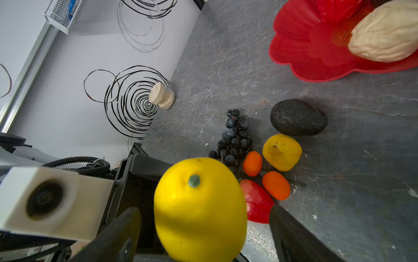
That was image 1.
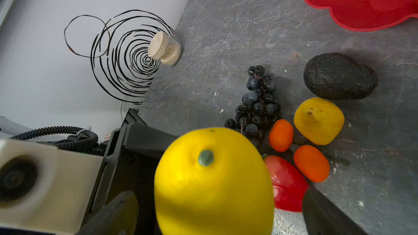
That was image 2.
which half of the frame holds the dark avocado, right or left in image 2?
Right.

